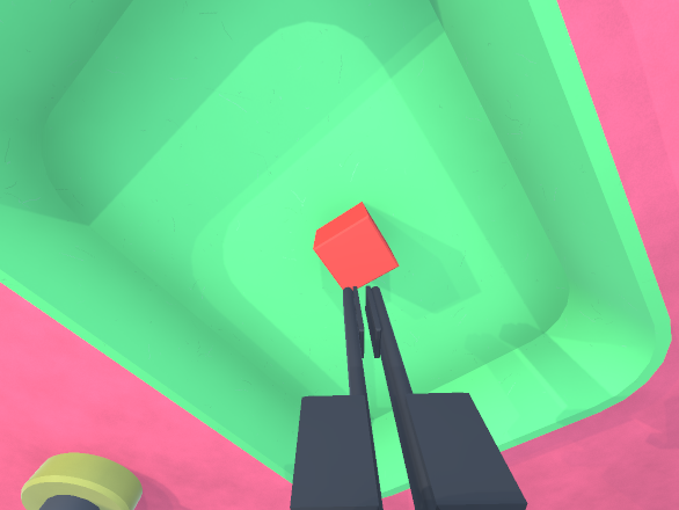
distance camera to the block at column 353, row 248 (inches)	5
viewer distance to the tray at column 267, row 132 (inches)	5
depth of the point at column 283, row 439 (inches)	7
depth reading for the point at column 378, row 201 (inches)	5
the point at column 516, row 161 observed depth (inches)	5
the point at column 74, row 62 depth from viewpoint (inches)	4
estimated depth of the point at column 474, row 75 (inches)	4
